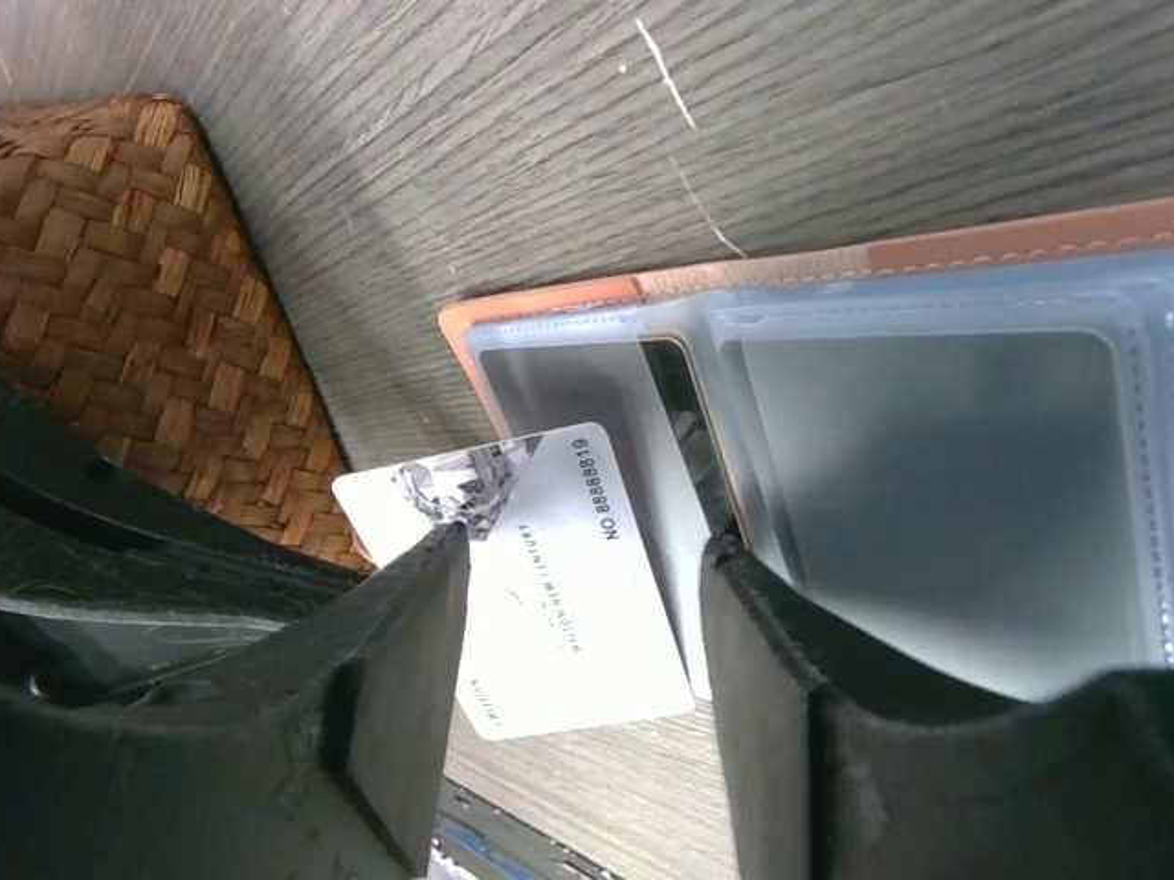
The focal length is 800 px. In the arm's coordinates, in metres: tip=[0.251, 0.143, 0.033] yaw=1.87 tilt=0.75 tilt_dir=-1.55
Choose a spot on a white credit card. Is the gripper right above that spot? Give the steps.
White credit card: at (562, 569)
Spot straight below the gripper: (605, 527)
Error right in the picture: about -0.005 m
Error up in the picture: about -0.011 m
Picture right, in the arm's axes = (cos(yaw), sin(yaw)) = (cos(1.87), sin(1.87)) = (-0.295, 0.956)
Picture up, in the arm's axes = (-sin(yaw), cos(yaw)) = (-0.956, -0.295)
Move = error right * picture right + error up * picture up = -0.005 * (-0.295, 0.956) + (-0.011) * (-0.956, -0.295) = (0.012, -0.002) m
Target = tip + move = (0.251, 0.143) + (0.012, -0.002) = (0.263, 0.141) m
Length of the move = sqrt(0.012^2 + (-0.002)^2) = 0.012 m
Lined up (within 0.02 m)? 0.012 < 0.02, so yes
